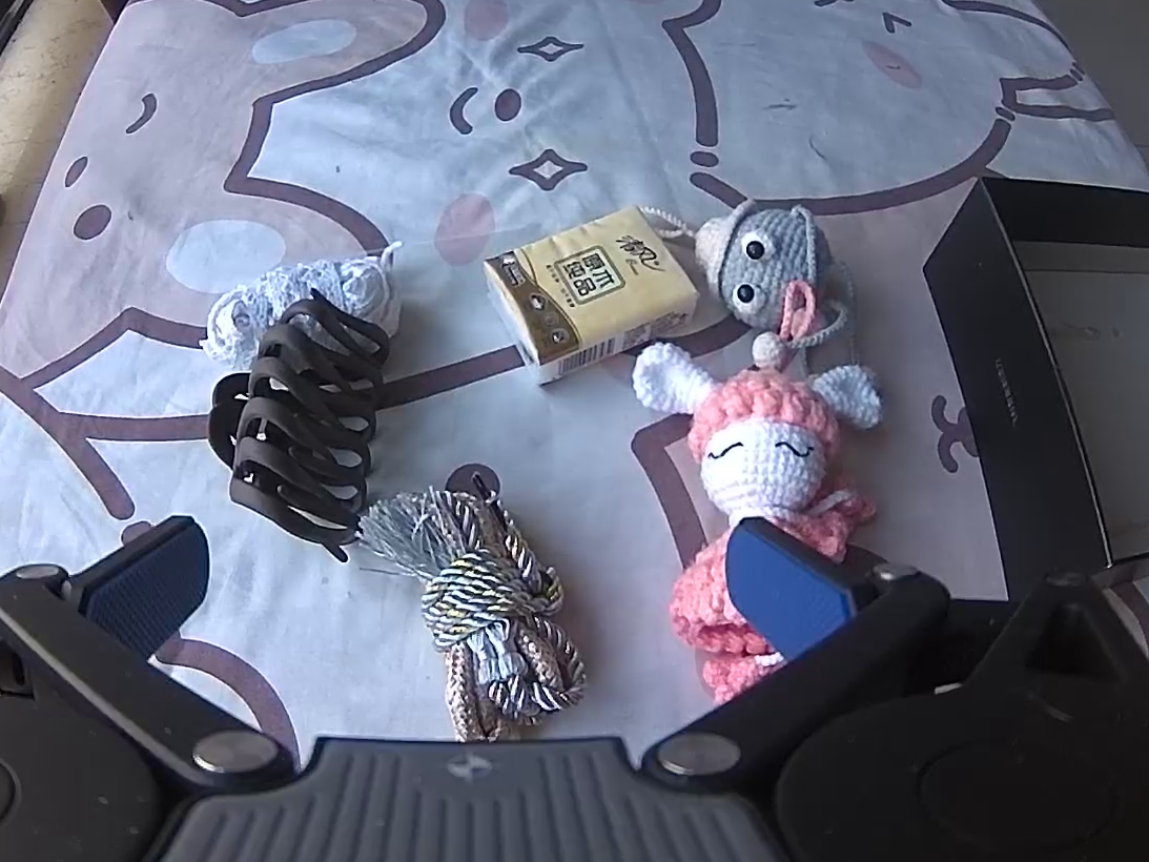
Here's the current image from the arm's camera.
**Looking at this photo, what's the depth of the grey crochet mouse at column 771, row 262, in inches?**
11.7in

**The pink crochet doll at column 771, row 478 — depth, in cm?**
25.3cm

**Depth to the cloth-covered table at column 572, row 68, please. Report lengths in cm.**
42.5cm

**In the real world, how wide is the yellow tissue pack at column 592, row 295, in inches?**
3.1in

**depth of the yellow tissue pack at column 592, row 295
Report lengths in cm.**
31.4cm

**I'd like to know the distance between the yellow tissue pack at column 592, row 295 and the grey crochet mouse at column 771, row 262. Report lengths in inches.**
2.9in

